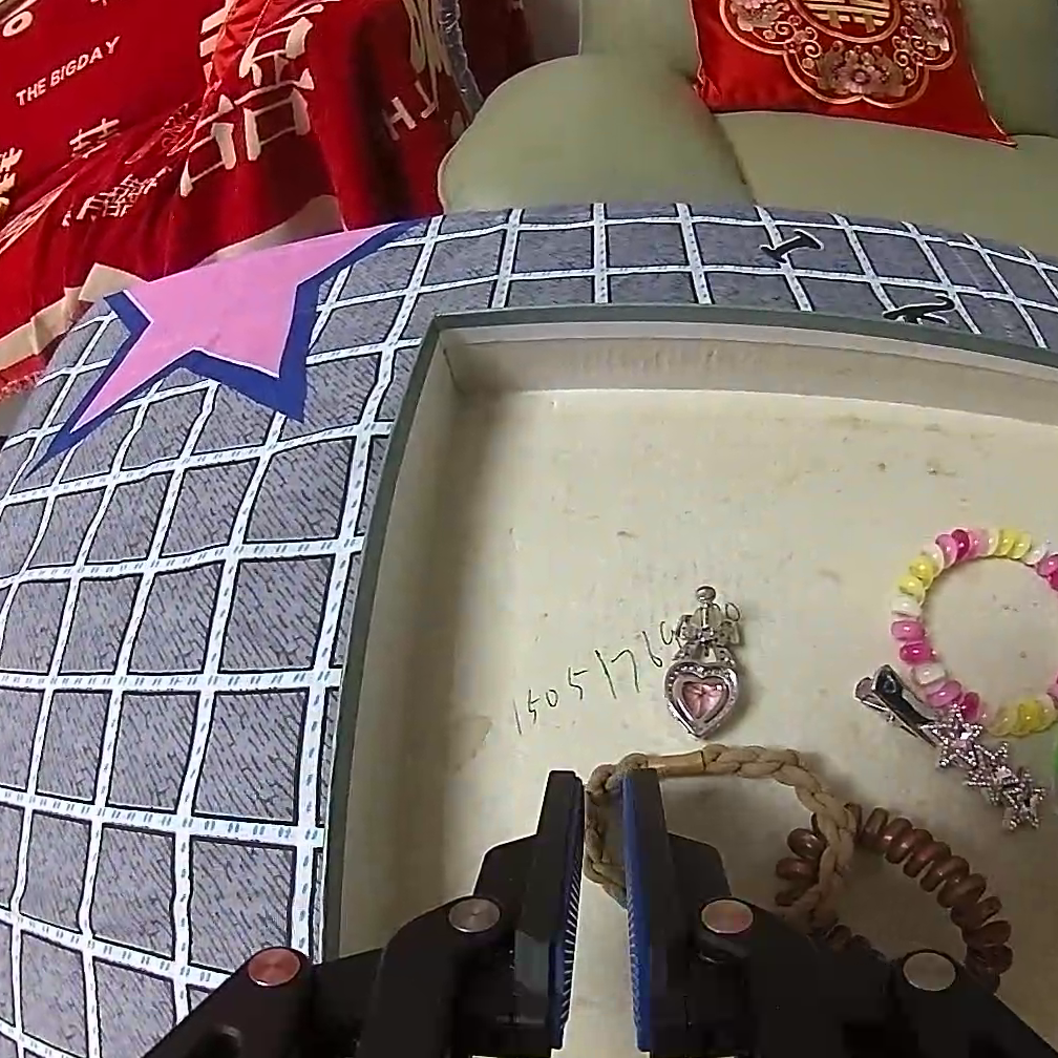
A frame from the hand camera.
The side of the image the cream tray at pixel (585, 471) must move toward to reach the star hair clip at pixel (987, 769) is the right.
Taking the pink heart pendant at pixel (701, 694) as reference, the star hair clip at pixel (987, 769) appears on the right side in the photo.
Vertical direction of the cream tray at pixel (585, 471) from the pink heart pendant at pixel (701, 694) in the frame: up
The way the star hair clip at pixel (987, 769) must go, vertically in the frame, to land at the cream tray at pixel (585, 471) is up.
